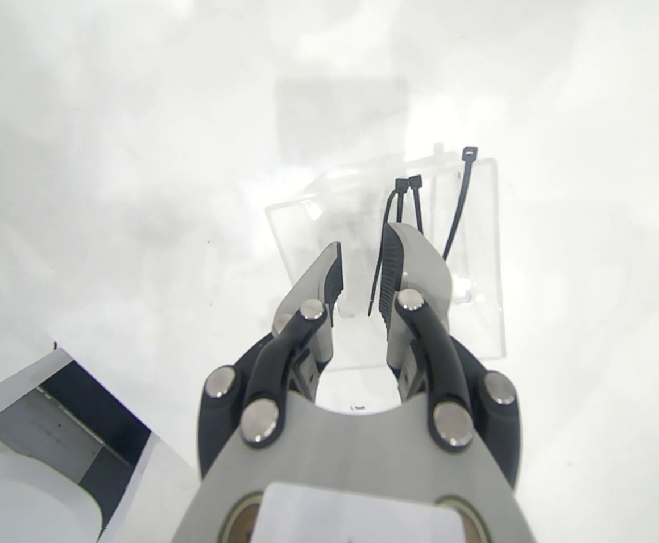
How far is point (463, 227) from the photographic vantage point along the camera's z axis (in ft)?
0.430

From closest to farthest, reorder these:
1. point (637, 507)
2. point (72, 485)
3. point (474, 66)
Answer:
point (474, 66) < point (637, 507) < point (72, 485)

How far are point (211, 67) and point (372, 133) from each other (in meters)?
0.087

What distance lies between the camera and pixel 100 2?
0.398 ft

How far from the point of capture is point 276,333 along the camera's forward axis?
0.086 meters

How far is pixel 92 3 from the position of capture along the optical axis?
0.401 ft

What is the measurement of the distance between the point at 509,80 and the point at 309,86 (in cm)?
9.4

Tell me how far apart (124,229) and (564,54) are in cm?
26.1

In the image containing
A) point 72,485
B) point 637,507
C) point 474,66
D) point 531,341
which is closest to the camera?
point 474,66

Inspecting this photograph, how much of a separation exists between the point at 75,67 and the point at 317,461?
0.215 meters

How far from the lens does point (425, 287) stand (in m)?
0.092

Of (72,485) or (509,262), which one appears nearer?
(509,262)

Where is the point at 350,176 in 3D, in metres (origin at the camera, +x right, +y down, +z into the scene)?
(0.012, -0.052, 0.133)

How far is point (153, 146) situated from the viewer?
0.150 meters

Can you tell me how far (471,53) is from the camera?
95 mm

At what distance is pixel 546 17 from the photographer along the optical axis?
8.4cm

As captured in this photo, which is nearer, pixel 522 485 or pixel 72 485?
pixel 522 485

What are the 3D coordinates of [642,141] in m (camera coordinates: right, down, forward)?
(0.145, -0.060, 0.094)

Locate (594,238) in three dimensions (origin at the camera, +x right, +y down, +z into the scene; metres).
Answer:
(0.141, -0.018, 0.118)

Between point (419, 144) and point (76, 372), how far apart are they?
0.718 m

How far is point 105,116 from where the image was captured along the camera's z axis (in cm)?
14.8

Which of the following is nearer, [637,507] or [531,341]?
[531,341]

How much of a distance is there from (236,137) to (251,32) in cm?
4.9
